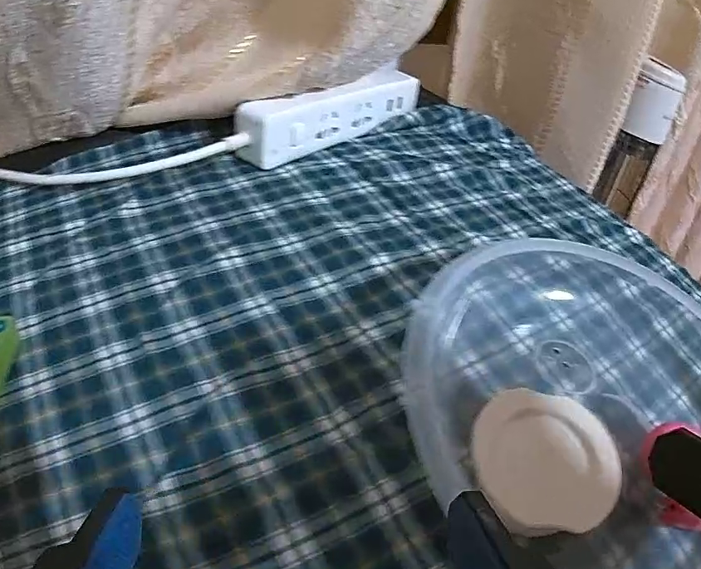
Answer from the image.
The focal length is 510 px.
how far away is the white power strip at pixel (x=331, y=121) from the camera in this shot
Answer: The camera is 38.7 cm from the white power strip at pixel (x=331, y=121).
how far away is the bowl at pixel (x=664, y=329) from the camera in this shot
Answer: The camera is 29.1 cm from the bowl at pixel (x=664, y=329).
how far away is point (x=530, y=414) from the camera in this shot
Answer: The camera is 19.6 cm from point (x=530, y=414).
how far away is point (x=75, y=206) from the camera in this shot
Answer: The camera is 30.5 cm from point (x=75, y=206).
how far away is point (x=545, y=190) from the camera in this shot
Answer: The camera is 40.4 cm from point (x=545, y=190).
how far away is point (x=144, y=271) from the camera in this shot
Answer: The camera is 26.3 cm from point (x=144, y=271).
